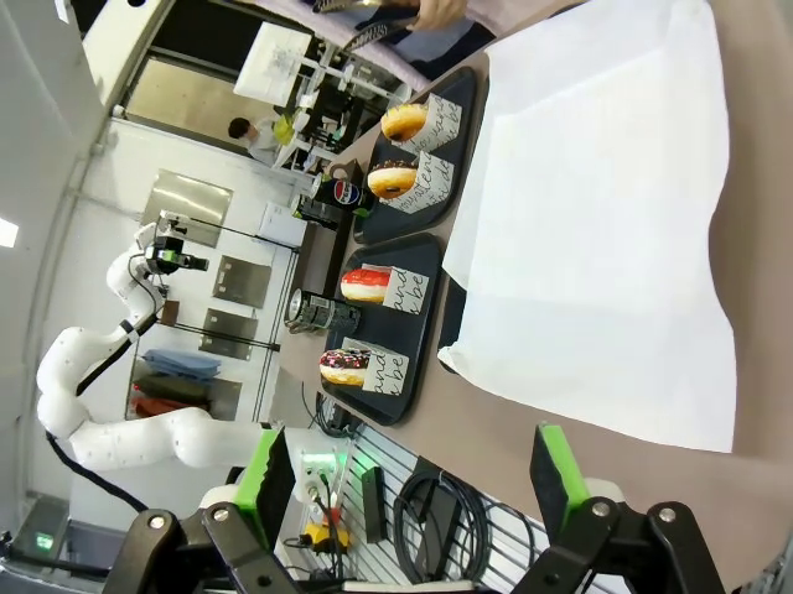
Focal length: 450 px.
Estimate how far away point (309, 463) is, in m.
0.989
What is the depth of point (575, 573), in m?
0.072
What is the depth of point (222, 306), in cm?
384.4
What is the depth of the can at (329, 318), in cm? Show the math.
Actual size ~ 11.9 cm
Edge pixels: (288, 307), (356, 326)
Size in pixels = sqrt((356 - 288)**2 + (326 - 307)**2) = 71 px
Depth = focal length * actual size / size in pixels = 450 * 11.9 / 71 = 75.4 cm
